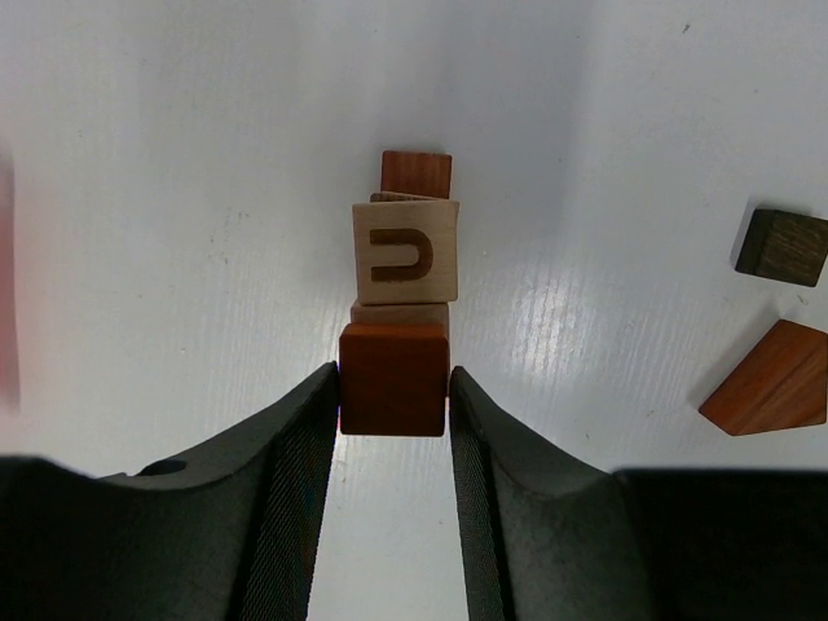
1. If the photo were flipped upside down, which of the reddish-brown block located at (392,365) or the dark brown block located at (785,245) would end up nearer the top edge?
the reddish-brown block
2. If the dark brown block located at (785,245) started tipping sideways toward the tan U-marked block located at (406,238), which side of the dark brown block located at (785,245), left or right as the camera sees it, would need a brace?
left
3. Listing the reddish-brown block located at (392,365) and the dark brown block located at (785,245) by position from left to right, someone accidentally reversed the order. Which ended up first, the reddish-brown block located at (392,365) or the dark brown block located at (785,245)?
the dark brown block
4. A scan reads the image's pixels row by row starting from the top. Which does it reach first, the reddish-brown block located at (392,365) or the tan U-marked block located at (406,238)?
the tan U-marked block
